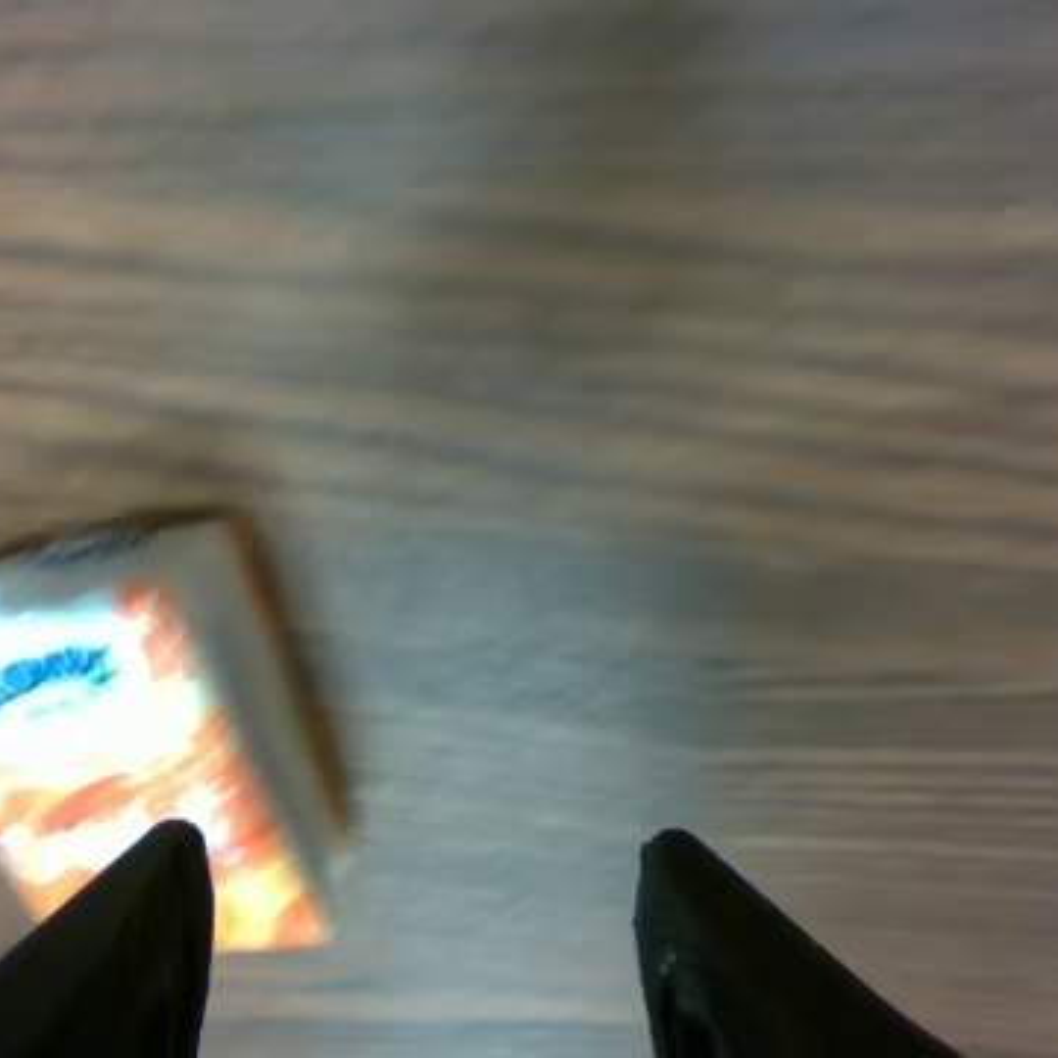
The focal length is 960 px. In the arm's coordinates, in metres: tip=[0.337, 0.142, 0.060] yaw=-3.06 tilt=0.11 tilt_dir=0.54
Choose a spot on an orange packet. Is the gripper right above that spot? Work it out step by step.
Orange packet: at (92, 680)
Going straight down, the gripper lands at: (474, 549)
Offset right in the image ≈ -0.056 m
Offset up in the image ≈ -0.013 m
Image right, in the arm's axes = (cos(yaw), sin(yaw)) = (cos(-3.06), sin(-3.06)) = (-0.997, -0.082)
Image up, in the arm's axes = (-sin(yaw), cos(yaw)) = (0.082, -0.997)
Move = offset right × image right + offset up × image up = -0.056 × (-0.997, -0.082) + (-0.013) × (0.082, -0.997) = (0.055, 0.018) m
Goal = tip + move = (0.337, 0.142) + (0.055, 0.018) = (0.392, 0.160) m
Distance to move = √(0.055² + 0.018²) = 0.058 m
Lined up (within 0.02 m)? 0.058 ≥ 0.02, so no
